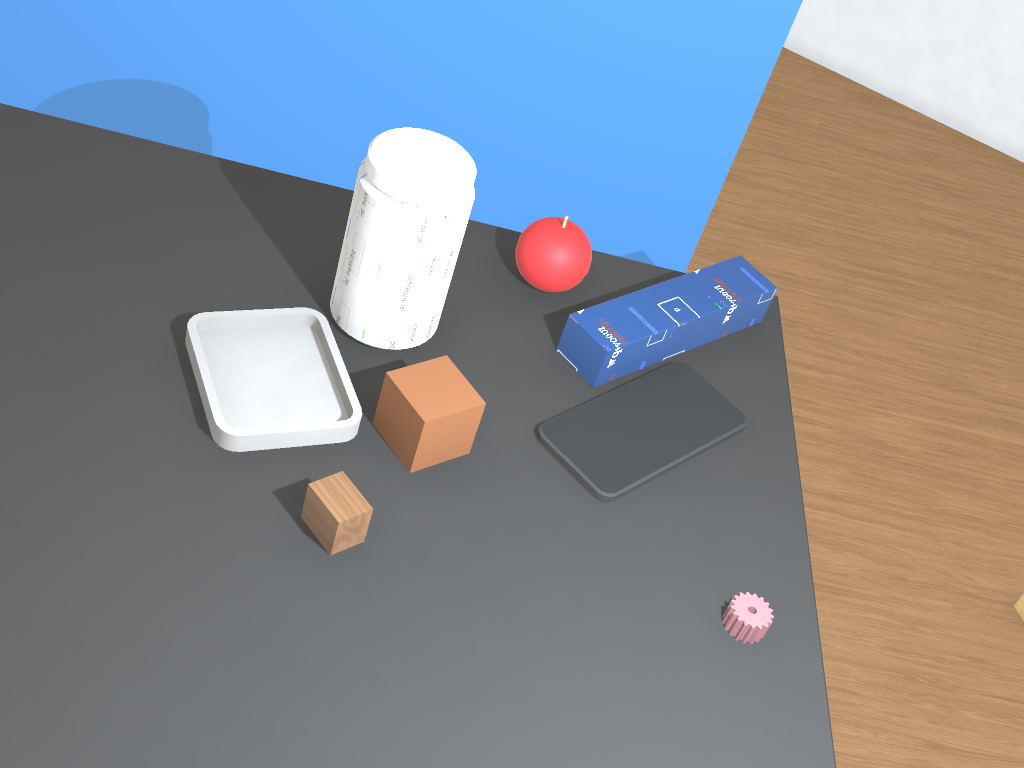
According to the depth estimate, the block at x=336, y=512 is 84.3 cm from the camera.
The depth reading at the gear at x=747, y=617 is 88.5 cm.
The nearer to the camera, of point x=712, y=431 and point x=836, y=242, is point x=712, y=431.
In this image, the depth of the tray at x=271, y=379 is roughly 95.1 cm.
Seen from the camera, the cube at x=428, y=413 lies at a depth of 89.9 cm.
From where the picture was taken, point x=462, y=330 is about 104.3 cm away.
